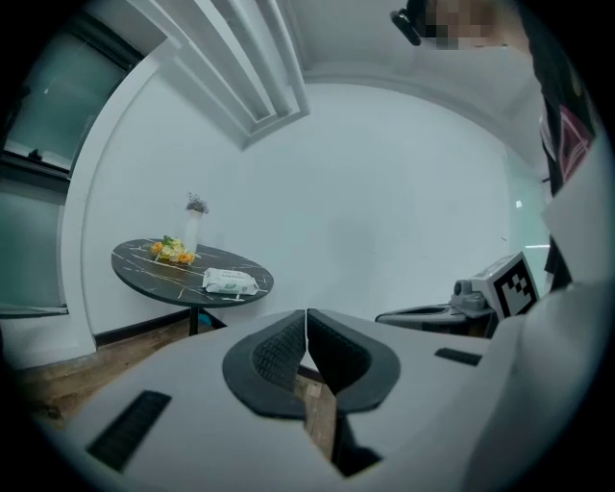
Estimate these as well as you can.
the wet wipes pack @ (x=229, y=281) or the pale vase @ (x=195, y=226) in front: the wet wipes pack
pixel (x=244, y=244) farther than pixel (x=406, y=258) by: 0.280 meters
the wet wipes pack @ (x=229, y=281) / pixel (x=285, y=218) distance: 0.613 meters
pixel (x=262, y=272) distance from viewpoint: 0.818 meters
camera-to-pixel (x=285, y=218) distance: 0.967 meters
